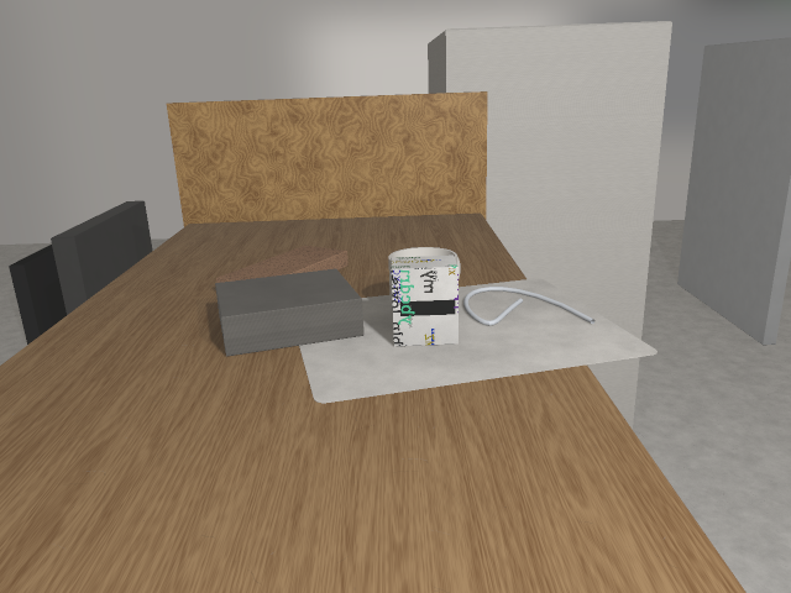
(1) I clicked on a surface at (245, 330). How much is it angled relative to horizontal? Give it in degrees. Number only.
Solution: 90
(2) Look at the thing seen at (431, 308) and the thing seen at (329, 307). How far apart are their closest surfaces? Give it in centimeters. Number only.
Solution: 4
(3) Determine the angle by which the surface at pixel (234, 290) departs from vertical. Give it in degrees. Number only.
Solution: 90
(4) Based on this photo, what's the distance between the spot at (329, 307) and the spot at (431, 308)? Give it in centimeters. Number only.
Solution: 12
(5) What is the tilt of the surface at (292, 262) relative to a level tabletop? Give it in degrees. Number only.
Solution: 0
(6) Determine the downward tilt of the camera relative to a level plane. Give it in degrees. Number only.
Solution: 19
